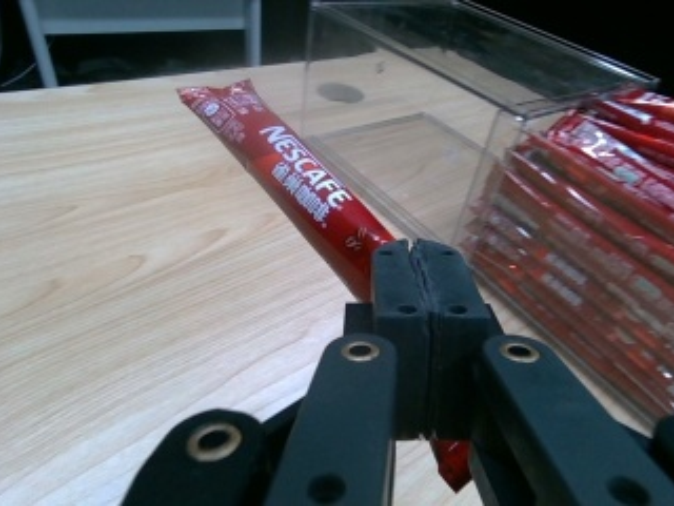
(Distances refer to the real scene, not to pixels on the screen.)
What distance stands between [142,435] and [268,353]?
0.06 m

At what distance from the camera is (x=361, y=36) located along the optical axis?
284mm

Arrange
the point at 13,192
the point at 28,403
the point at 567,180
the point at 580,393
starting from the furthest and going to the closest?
the point at 13,192, the point at 567,180, the point at 28,403, the point at 580,393

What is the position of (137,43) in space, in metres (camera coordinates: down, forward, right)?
(-0.891, 1.991, -0.842)

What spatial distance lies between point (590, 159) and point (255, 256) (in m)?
0.19

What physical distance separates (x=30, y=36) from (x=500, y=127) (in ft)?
5.49

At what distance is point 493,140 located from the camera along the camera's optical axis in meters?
0.23

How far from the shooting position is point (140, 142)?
0.35m

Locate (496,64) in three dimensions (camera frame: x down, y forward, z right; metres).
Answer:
(-0.157, 0.371, 0.133)

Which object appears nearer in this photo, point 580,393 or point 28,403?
point 580,393

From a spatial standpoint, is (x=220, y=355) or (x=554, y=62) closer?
(x=220, y=355)

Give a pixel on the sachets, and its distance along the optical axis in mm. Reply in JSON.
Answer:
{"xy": [658, 230], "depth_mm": 191}

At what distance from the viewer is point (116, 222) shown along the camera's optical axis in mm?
284

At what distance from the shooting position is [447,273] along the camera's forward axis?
9.2cm

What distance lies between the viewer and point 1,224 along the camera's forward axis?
0.27 m

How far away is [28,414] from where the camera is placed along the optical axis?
0.627 ft

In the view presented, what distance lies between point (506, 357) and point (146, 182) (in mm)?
299

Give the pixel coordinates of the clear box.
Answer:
[468, 117]

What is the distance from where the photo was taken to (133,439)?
188 mm
